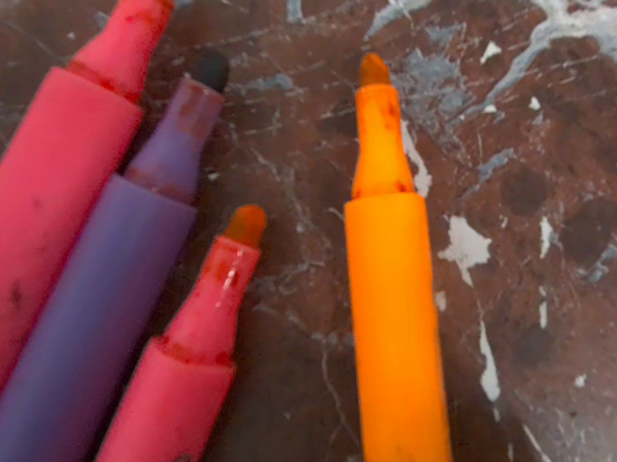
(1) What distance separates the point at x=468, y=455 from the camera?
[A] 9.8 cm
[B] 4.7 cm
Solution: [A]
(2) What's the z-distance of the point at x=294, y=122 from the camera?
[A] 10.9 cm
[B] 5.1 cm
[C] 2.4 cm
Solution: [A]
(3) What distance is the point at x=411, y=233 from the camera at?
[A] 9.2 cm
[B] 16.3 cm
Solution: [A]
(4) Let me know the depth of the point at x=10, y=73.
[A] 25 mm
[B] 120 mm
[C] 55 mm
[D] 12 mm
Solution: [B]
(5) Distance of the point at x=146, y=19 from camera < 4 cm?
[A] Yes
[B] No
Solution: [B]
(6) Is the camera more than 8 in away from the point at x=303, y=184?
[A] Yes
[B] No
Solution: [B]
